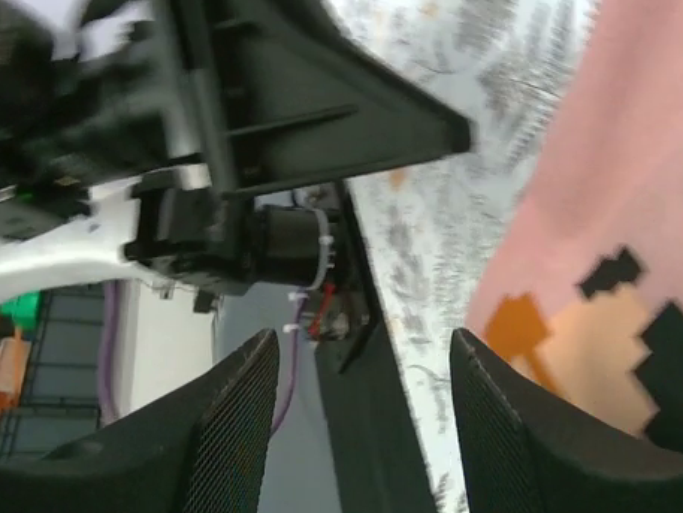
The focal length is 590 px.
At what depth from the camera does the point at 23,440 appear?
227.7cm

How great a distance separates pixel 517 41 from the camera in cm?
27.6

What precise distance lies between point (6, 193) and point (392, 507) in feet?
0.871

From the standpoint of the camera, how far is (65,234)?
414 mm

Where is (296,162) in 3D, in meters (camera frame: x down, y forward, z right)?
(-0.035, 0.223, -0.017)

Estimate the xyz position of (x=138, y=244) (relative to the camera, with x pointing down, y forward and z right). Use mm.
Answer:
(-8, 398, -135)

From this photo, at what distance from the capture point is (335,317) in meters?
0.440

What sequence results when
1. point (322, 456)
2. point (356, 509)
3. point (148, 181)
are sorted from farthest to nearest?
point (322, 456)
point (148, 181)
point (356, 509)

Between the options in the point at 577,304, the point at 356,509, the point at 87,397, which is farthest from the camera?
the point at 87,397

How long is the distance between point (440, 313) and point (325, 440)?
186 millimetres

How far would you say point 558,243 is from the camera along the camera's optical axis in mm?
200

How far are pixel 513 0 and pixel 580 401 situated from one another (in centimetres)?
20.6

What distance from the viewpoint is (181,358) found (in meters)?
2.643

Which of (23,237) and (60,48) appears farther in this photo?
(23,237)

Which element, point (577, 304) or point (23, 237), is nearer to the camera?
point (577, 304)

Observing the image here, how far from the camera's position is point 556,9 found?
25.1 cm

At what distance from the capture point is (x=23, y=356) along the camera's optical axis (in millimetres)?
2482

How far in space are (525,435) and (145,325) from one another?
2815 millimetres

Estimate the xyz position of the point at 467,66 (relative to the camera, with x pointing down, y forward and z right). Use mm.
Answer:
(-103, 317, 68)

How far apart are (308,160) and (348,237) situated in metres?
0.227

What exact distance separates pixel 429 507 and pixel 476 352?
20.6cm

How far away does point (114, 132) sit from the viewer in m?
0.258

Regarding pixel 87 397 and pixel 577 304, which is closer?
pixel 577 304
